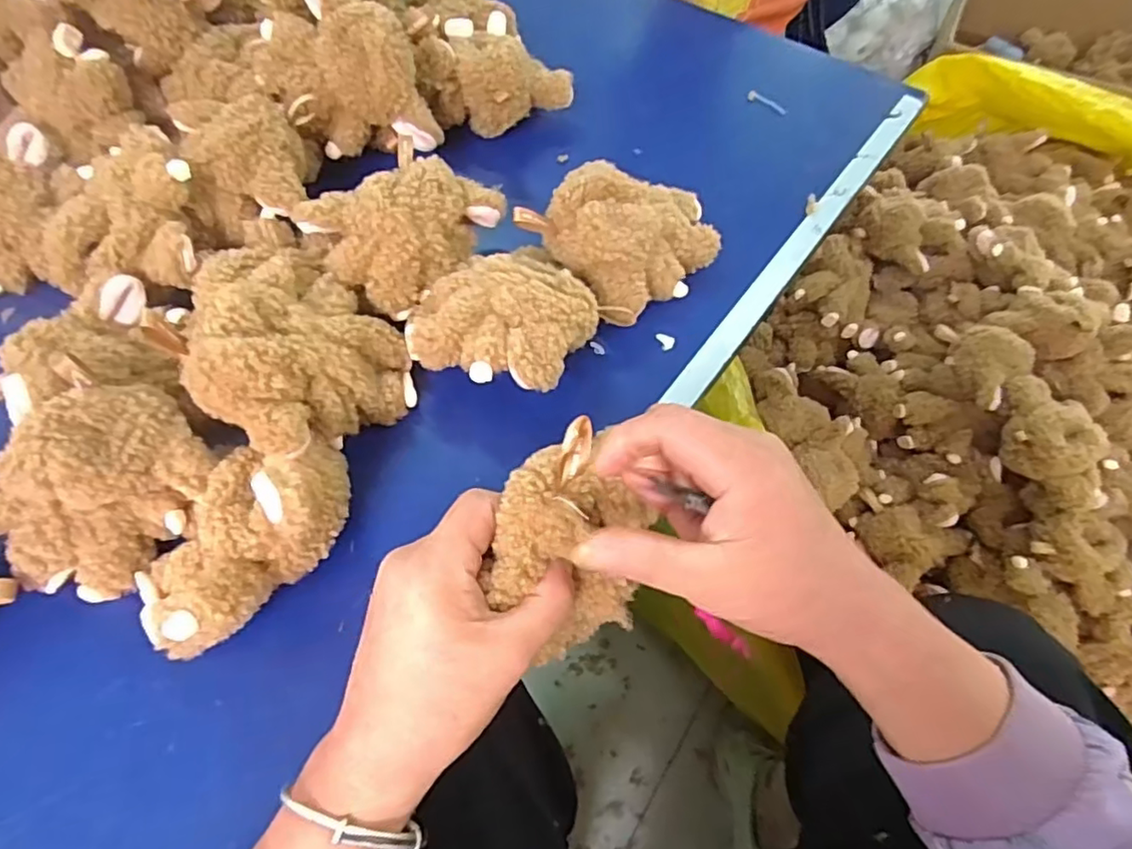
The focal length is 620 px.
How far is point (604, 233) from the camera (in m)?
0.411
